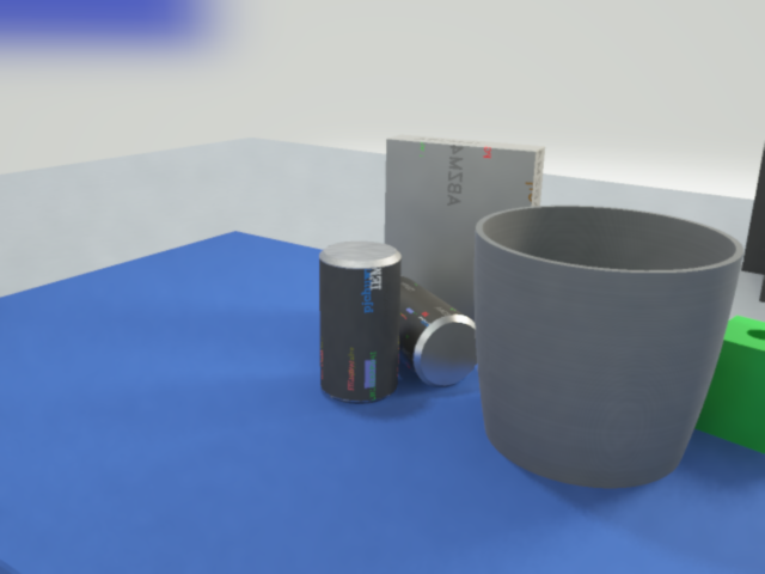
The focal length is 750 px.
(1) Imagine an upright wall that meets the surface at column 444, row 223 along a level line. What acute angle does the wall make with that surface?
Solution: ~0 degrees
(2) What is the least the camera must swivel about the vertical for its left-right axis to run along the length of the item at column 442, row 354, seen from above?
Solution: ~66 degrees
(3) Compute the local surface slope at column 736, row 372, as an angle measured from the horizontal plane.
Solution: ~90 degrees
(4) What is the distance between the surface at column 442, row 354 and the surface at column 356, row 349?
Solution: ~79 mm
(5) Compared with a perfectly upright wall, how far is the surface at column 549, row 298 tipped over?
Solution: ~2 degrees
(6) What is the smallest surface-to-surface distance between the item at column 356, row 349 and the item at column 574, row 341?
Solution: ~64 mm
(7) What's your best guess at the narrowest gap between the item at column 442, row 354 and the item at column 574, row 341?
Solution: ~27 mm
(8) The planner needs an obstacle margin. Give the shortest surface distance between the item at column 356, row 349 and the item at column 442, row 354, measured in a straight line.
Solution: ~4 mm
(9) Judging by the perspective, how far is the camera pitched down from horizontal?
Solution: ~19 degrees
